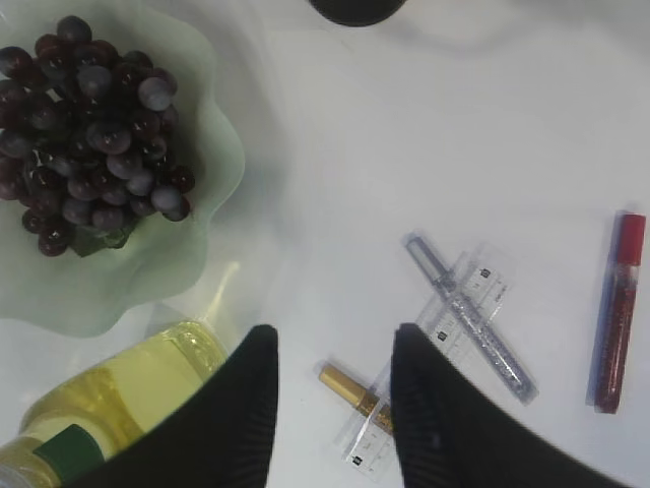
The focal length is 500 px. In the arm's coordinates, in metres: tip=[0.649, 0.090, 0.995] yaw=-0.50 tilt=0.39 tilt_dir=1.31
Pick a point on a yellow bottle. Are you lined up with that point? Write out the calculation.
Yellow bottle: pixel (122, 391)
Where the gripper would land: (362, 276)
Error right in the picture ≈ -0.109 m
Error up in the picture ≈ -0.045 m
Picture right, in the arm's axes = (cos(yaw), sin(yaw)) = (cos(-0.50), sin(-0.50)) = (0.878, -0.479)
Picture up, in the arm's axes = (-sin(yaw), cos(yaw)) = (0.479, 0.878)
Move = error right × picture right + error up × picture up = -0.109 × (0.878, -0.479) + (-0.045) × (0.479, 0.878) = (-0.117, 0.013) m
Target = tip + move = (0.649, 0.090) + (-0.117, 0.013) = (0.532, 0.103) m
Length of the move = √((-0.117)² + 0.013²) = 0.118 m
Lined up (within 0.02 m)? 0.118 ≥ 0.02, so no
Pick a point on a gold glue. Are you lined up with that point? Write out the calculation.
Gold glue: pixel (355, 391)
Where the gripper would land: (362, 276)
Error right in the picture ≈ -0.003 m
Error up in the picture ≈ -0.077 m
Picture right, in the arm's axes = (cos(yaw), sin(yaw)) = (cos(-0.50), sin(-0.50)) = (0.878, -0.479)
Picture up, in the arm's axes = (-sin(yaw), cos(yaw)) = (0.479, 0.878)
Move = error right × picture right + error up × picture up = -0.003 × (0.878, -0.479) + (-0.077) × (0.479, 0.878) = (-0.040, -0.066) m
Target = tip + move = (0.649, 0.090) + (-0.040, -0.066) = (0.609, 0.024) m
Length of the move = √((-0.040)² + (-0.066)²) = 0.077 m
Lined up (within 0.02 m)? 0.077 ≥ 0.02, so no
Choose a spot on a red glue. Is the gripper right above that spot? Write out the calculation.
Red glue: pixel (615, 311)
Where the gripper would land: (362, 276)
Error right in the picture ≈ 0.162 m
Error up in the picture ≈ -0.019 m
Picture right, in the arm's axes = (cos(yaw), sin(yaw)) = (cos(-0.50), sin(-0.50)) = (0.878, -0.479)
Picture up, in the arm's axes = (-sin(yaw), cos(yaw)) = (0.479, 0.878)
Move = error right × picture right + error up × picture up = 0.162 × (0.878, -0.479) + (-0.019) × (0.479, 0.878) = (0.133, -0.094) m
Target = tip + move = (0.649, 0.090) + (0.133, -0.094) = (0.782, -0.004) m
Length of the move = √(0.133² + (-0.094)²) = 0.163 m
Lined up (within 0.02 m)? 0.163 ≥ 0.02, so no
